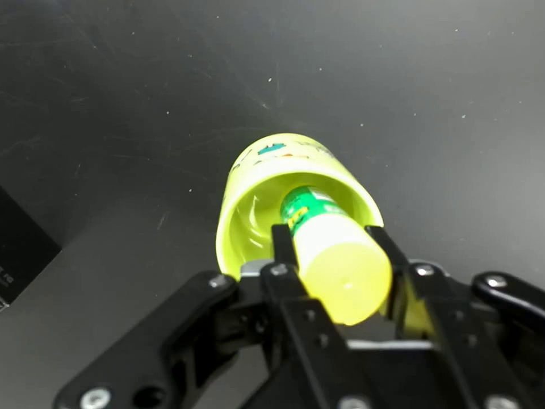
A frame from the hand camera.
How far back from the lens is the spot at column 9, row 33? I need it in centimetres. About 25.7 cm.
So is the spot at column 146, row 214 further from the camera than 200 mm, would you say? Yes.
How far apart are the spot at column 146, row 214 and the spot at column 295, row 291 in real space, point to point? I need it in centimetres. About 21.2 cm.
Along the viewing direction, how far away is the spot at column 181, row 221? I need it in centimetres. About 30.5 cm.
